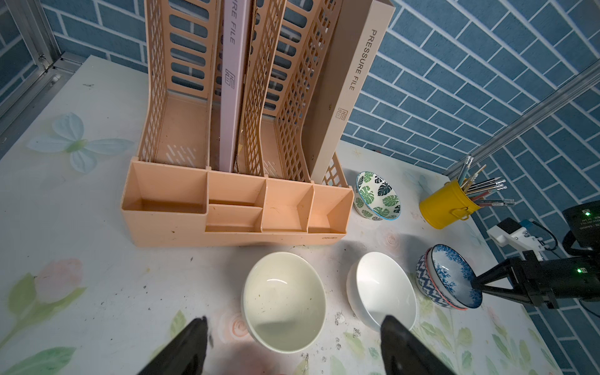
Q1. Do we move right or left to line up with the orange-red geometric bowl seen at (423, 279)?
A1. right

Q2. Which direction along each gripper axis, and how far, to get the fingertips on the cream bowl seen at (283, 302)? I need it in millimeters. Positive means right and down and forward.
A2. [-17, 187, 152]

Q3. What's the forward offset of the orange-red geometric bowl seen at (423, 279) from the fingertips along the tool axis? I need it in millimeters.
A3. 241

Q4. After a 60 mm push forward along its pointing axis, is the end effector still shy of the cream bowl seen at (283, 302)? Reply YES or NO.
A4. YES.

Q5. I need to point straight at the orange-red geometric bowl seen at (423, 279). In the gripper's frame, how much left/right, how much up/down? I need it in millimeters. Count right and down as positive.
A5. [256, 238]

